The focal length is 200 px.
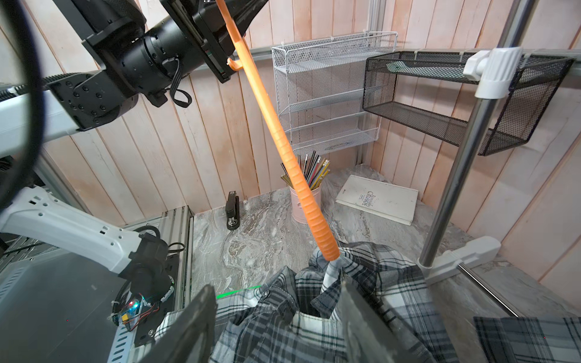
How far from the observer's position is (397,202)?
657 millimetres

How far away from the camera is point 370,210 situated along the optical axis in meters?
0.646

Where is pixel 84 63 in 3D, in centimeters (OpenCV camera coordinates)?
(-50.9, -27.1, 46.7)

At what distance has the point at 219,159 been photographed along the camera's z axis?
70.3 cm

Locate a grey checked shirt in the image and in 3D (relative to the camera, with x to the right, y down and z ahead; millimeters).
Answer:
(314,330), at (25, 152, 226)

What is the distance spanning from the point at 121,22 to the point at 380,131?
78.0 centimetres

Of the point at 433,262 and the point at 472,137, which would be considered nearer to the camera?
the point at 472,137

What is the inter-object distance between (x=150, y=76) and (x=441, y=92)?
2.167 feet

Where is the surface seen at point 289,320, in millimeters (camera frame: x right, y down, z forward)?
(-2, 142, 225)

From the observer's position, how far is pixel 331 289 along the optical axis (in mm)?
283

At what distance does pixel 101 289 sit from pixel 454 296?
82.2 centimetres

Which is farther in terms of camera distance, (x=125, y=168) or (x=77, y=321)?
(x=125, y=168)

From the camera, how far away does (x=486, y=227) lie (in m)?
0.546

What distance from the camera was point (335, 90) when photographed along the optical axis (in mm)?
682

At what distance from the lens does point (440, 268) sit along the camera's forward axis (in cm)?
45.1

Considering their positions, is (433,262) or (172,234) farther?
(172,234)

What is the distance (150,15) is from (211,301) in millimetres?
666

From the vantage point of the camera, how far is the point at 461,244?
0.539 m
